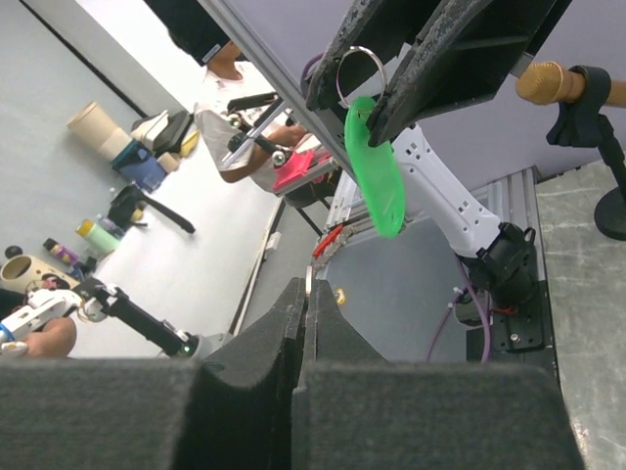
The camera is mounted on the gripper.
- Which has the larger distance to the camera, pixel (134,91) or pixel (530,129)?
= pixel (134,91)
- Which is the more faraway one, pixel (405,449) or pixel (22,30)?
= pixel (22,30)
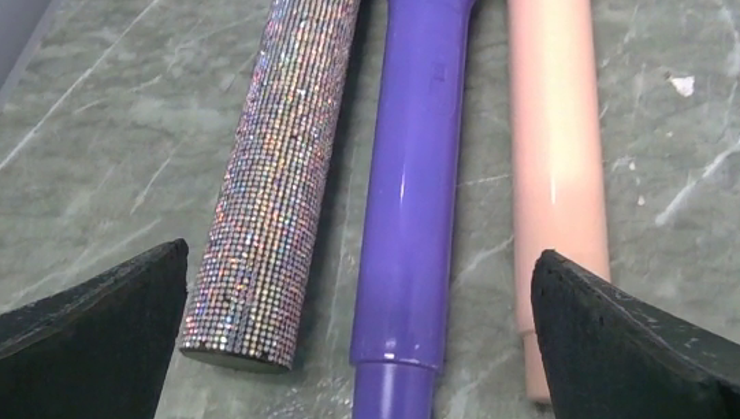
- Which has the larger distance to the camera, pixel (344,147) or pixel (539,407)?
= pixel (344,147)
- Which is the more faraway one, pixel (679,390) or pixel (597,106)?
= pixel (597,106)
